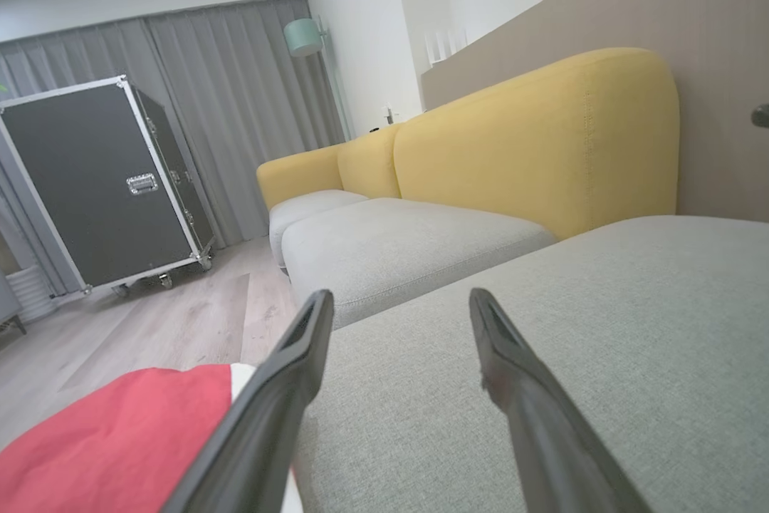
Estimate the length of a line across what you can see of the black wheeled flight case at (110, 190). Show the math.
Physical size ≈ 117.4 cm
Edge pixels: (69, 87), (146, 278)
Apparent size = √((146 − 69)² + (278 − 87)²) = 206 px
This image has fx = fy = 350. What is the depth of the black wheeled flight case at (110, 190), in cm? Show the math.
Depth = focal length × physical size / apparent size = 350 × 117.4 / 206 = 199.5 cm
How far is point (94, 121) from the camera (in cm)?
195.1
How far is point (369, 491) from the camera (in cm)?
21.6
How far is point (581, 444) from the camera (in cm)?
6.9
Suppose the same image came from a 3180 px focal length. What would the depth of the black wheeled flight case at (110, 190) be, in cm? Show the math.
Depth = focal length × physical size / apparent size = 3180 × 117.4 / 206 = 1812.3 cm
